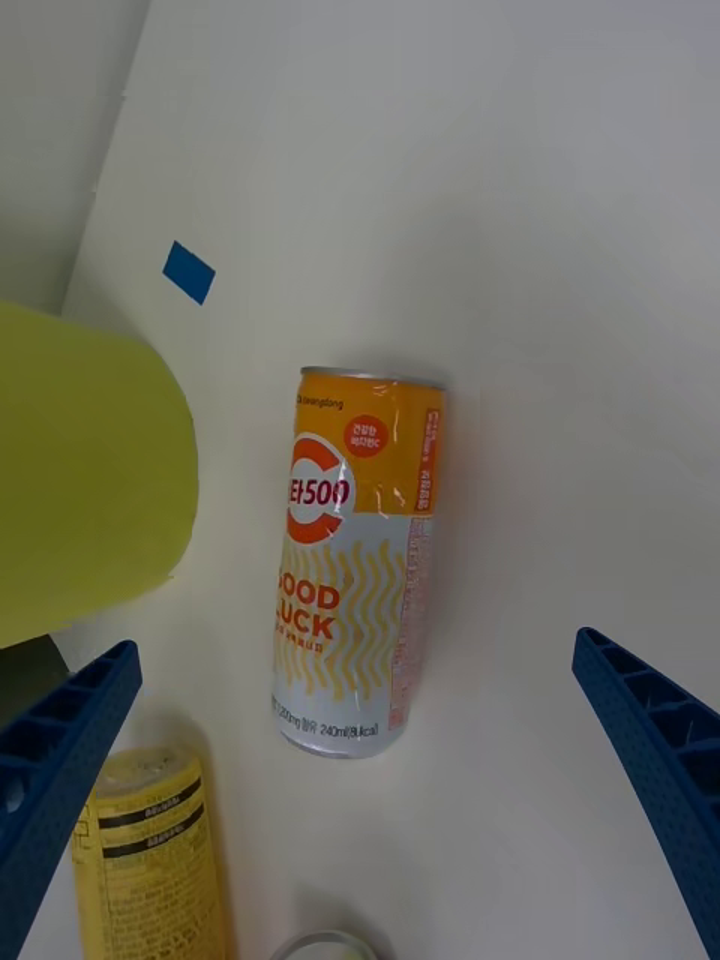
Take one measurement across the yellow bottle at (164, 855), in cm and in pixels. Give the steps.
Real size ≈ 7.2 cm
Edge pixels: (74, 866), (220, 849)
Size in pixels = √((220 - 74)² + (866 - 849)²) = 147 px
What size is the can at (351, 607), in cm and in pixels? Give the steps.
Real size ≈ 12.7 cm
Edge pixels: (338, 756), (373, 377)
Size in pixels = √((373 - 338)² + (756 - 377)²) = 381 px
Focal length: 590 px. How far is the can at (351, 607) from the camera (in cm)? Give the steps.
Depth = focal length × real size / size in pixels = 590 × 12.7 / 381 = 19.7 cm
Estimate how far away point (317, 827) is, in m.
0.266
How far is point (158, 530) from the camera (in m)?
0.285
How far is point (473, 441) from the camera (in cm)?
21.6
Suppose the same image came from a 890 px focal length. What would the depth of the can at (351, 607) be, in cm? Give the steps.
Depth = focal length × real size / size in pixels = 890 × 12.7 / 381 = 29.7 cm
